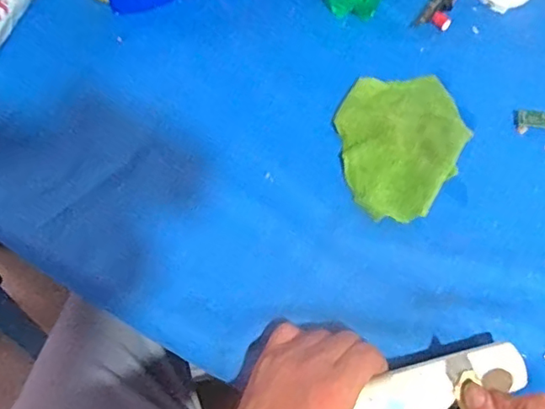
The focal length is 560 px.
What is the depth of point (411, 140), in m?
0.470
